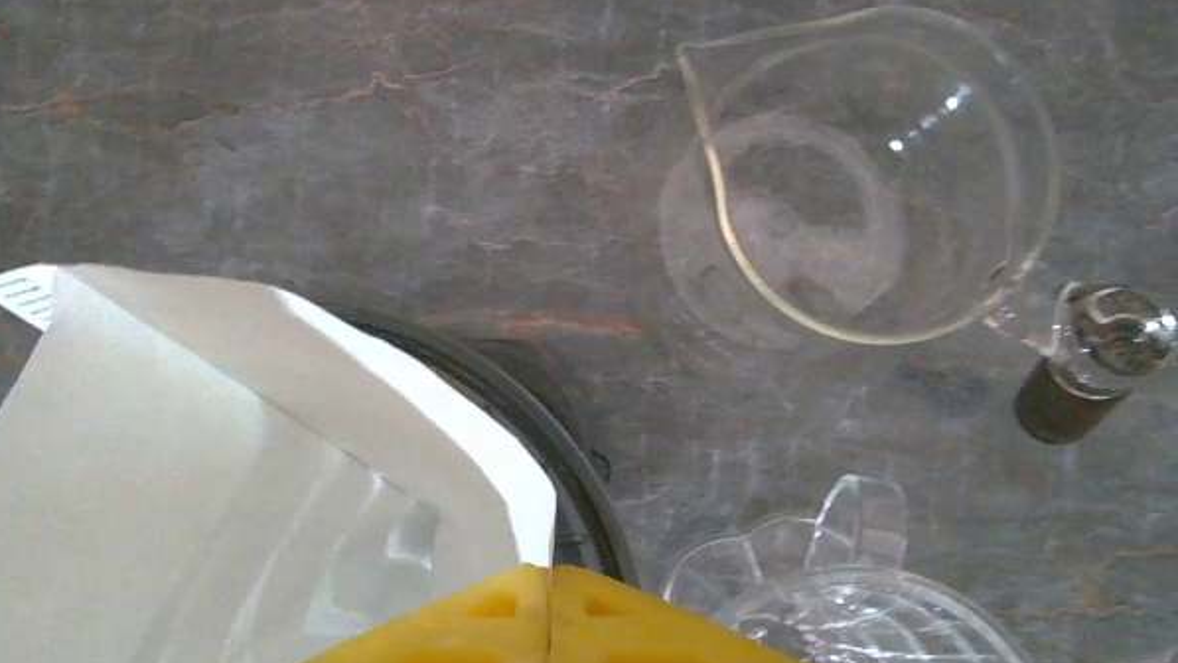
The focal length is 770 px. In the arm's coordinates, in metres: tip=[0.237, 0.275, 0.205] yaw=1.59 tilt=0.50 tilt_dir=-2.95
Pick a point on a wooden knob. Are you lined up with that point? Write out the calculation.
Wooden knob: at (1090, 368)
Going straight down, the gripper lands at: (605, 433)
Offset right in the picture ≈ 0.113 m
Offset up in the picture ≈ 0.026 m
Picture right, in the arm's axes = (cos(yaw), sin(yaw)) = (cos(1.59), sin(1.59)) = (-0.019, 1.000)
Picture up, in the arm's axes = (-sin(yaw), cos(yaw)) = (-1.000, -0.019)
Move = offset right × picture right + offset up × picture up = 0.113 × (-0.019, 1.000) + 0.026 × (-1.000, -0.019) = (-0.028, 0.113) m
Target = tip + move = (0.237, 0.275) + (-0.028, 0.113) = (0.209, 0.388) m
Length of the move = √((-0.028)² + 0.113²) = 0.116 m
Lined up (within 0.02 m)? 0.116 ≥ 0.02, so no
